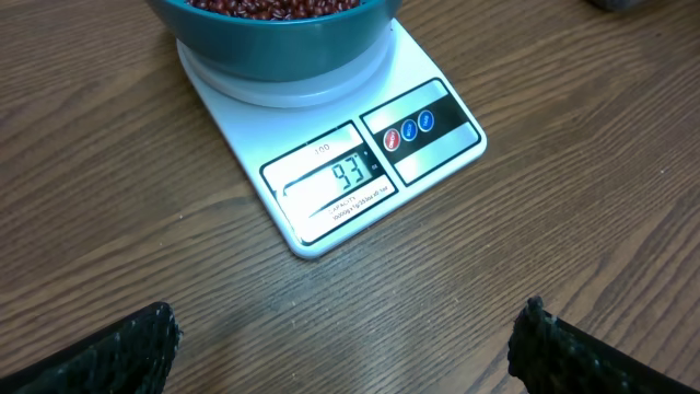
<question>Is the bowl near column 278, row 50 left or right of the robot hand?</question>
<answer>left</answer>
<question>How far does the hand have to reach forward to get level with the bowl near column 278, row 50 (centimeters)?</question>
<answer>11cm</answer>
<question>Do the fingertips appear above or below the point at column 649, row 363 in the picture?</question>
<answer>above</answer>
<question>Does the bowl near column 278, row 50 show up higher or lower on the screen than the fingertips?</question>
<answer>higher</answer>
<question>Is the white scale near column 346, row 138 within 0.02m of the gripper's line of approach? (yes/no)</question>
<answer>yes</answer>
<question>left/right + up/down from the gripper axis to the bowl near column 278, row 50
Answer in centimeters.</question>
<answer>3cm left, 6cm up</answer>
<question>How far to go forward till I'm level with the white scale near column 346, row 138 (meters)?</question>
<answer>0.15m</answer>
